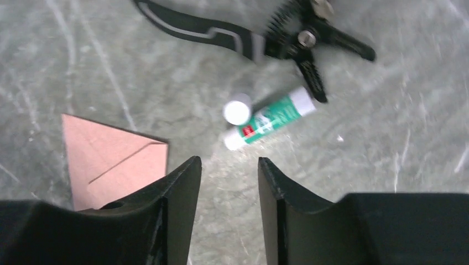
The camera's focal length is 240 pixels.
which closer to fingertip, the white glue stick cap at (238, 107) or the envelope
white glue stick cap
